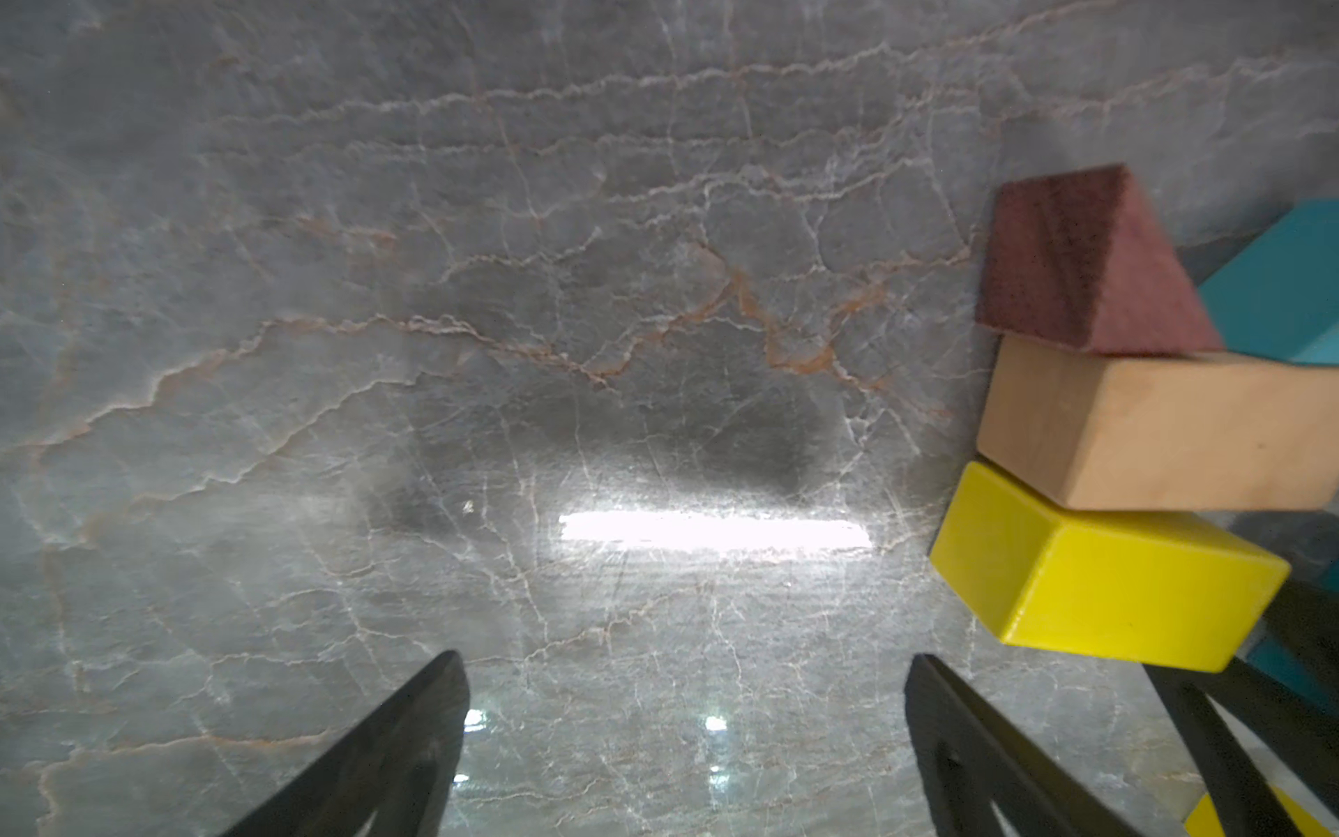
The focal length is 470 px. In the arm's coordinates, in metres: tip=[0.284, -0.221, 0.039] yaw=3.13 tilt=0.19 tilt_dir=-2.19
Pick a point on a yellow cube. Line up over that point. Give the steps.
Yellow cube: pixel (1127, 585)
Where the gripper would land: (669, 579)
Offset right in the picture ≈ 0.093 m
Offset up in the picture ≈ 0.015 m
Picture right, in the arm's axes = (cos(yaw), sin(yaw)) = (cos(3.13), sin(3.13)) = (-1.000, 0.012)
Picture up, in the arm's axes = (-sin(yaw), cos(yaw)) = (-0.012, -1.000)
Move = offset right × picture right + offset up × picture up = 0.093 × (-1.000, 0.012) + 0.015 × (-0.012, -1.000) = (-0.093, -0.014) m
New position = tip + move = (0.284, -0.221) + (-0.093, -0.014) = (0.191, -0.235) m
Distance to move = √((-0.093)² + (-0.014)²) = 0.094 m
Lined up before moving (within 0.02 m)? 0.094 ≥ 0.02, so no
